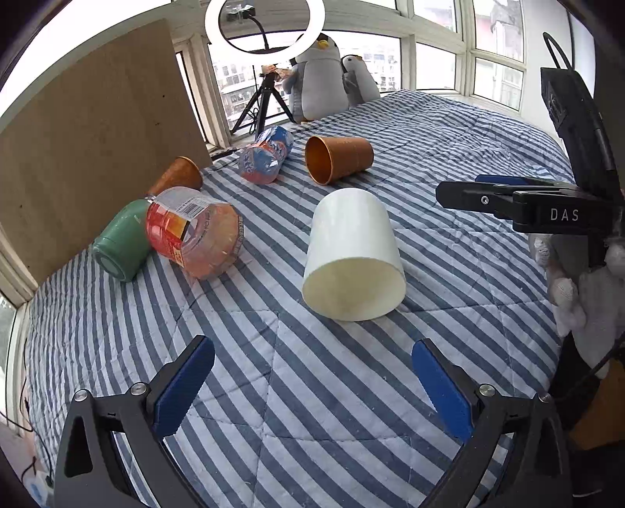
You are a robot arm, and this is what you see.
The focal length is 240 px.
Input: what is distance between the spot at pixel x=144, y=240 and the spot at pixel x=174, y=254
a) 2.9 in
b) 9.8 in
c) 4.4 in
d) 6.6 in
Output: c
Input: I need the actual distance from the spot at pixel x=127, y=383 to the spot at pixel x=343, y=419, not the on-screen one.
a) 8.2 in
b) 18.1 in
c) 12.2 in
d) 5.5 in
Output: a
Input: In three-dimensional space, how far apart are the spot at pixel x=247, y=440 and the spot at pixel x=136, y=232?
a) 46.5 in
b) 22.5 in
c) 10.9 in
Output: c
